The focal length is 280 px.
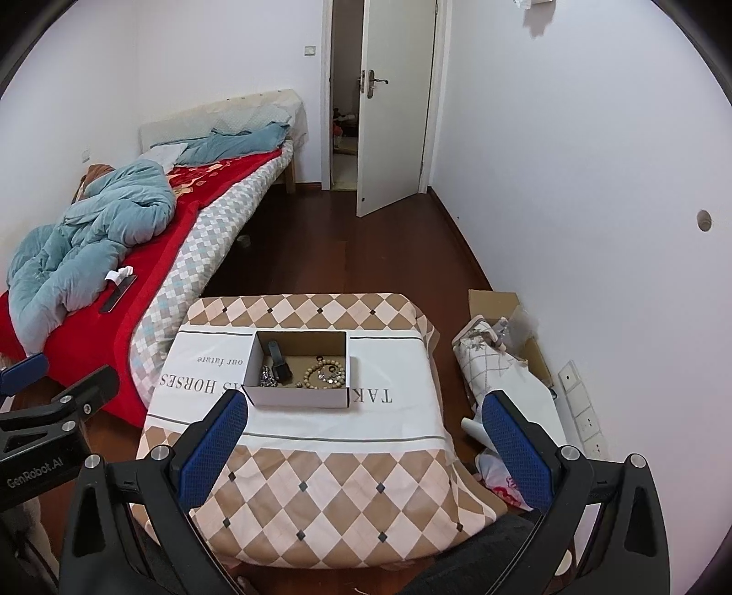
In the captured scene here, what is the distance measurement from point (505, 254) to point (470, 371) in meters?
0.644

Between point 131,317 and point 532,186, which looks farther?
point 532,186

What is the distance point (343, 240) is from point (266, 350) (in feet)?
4.307

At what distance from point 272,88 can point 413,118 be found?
115.2 cm

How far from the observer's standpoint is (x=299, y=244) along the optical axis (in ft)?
5.543

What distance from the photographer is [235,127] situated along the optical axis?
1.742 meters

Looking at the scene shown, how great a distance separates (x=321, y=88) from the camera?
168.4 cm

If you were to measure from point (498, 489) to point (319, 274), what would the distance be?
4.179ft

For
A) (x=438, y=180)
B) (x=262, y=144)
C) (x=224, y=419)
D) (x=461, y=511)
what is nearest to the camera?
(x=224, y=419)

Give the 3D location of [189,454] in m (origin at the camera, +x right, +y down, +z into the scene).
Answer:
(-0.054, 0.044, 0.066)

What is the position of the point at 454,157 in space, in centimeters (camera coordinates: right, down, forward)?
(64.0, -109.0, 171.7)

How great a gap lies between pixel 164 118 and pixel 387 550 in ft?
10.022

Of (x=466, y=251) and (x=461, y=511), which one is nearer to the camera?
(x=461, y=511)

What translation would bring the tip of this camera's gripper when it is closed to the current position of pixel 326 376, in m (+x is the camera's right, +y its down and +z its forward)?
(-0.073, 0.089, 0.399)

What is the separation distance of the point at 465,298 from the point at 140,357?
4.584 ft

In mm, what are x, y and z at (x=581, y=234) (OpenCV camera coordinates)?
(687, -242, 672)

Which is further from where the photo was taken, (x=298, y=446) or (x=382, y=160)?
(x=382, y=160)

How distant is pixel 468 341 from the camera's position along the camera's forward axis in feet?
3.036

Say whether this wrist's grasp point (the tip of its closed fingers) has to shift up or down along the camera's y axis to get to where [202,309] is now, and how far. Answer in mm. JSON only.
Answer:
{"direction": "up", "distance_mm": 41}

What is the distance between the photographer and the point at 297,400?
458mm

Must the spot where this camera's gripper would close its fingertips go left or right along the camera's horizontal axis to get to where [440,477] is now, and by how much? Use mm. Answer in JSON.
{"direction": "right", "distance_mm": 122}

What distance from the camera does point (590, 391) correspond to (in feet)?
2.016

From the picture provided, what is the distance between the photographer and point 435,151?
2.105 metres

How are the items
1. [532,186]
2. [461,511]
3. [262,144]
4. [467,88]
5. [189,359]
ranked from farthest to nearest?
[262,144], [467,88], [532,186], [189,359], [461,511]

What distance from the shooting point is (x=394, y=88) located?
57.01 inches

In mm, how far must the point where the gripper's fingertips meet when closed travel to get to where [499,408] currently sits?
61

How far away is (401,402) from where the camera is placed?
0.496 meters
